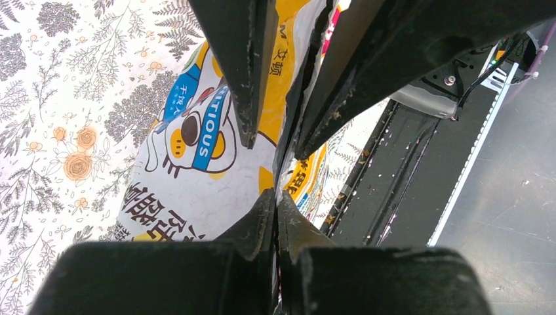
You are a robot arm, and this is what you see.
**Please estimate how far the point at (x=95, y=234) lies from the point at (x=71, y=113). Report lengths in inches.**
Roughly 7.0 in.

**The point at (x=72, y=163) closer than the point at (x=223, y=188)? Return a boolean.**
false

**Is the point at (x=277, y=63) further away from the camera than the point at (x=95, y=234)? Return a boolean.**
false

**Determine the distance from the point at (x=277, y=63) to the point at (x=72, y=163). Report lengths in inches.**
Around 14.4 in.

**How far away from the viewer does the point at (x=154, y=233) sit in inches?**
It's roughly 7.5 in from the lens.

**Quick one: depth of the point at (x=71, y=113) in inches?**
The depth is 15.8 in.

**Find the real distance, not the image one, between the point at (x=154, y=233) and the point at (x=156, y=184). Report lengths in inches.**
The distance is about 1.6 in.

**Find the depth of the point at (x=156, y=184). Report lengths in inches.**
Roughly 8.5 in from the viewpoint.

